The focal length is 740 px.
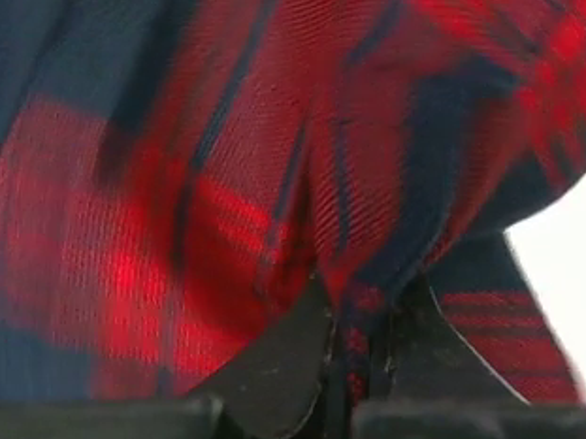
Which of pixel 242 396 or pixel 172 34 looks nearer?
pixel 242 396

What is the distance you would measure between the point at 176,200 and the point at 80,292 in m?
0.030

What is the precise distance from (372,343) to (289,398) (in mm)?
20

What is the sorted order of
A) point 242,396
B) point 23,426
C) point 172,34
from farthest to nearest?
point 172,34 → point 242,396 → point 23,426

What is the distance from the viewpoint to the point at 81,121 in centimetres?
16.7

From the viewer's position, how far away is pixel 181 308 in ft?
0.520

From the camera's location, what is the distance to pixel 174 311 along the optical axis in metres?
0.159

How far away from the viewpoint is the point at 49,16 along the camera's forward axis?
0.173 m

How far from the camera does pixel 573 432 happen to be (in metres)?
0.032

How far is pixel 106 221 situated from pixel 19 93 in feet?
0.120

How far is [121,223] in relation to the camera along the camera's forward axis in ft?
0.538

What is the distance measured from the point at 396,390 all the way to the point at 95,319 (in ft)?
0.335

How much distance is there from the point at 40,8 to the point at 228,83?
5.0 centimetres

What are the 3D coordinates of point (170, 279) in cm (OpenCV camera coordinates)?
(-2.5, 1.2, 16.0)

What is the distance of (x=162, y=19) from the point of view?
164mm

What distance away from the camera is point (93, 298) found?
6.56 inches

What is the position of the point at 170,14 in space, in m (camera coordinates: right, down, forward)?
(-0.026, -0.045, 0.164)

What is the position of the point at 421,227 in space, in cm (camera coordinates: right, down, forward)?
(1.9, 0.1, 11.0)

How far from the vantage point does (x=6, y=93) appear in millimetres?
175

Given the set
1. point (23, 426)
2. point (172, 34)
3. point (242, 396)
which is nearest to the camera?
point (23, 426)

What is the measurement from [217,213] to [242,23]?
4.1 centimetres

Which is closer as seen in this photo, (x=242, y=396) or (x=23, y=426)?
(x=23, y=426)
